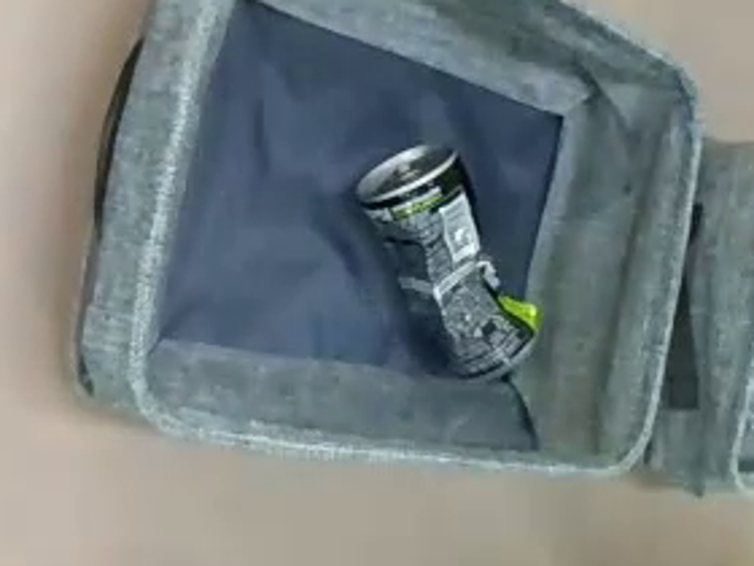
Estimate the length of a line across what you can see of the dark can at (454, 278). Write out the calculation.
Actual size ≈ 12.2 cm
Edge pixels: (396, 157), (502, 376)
Size in pixels = √((502 − 396)² + (376 − 157)²) = 243 px
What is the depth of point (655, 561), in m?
0.66
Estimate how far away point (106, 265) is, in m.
0.35
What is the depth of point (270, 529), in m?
0.47
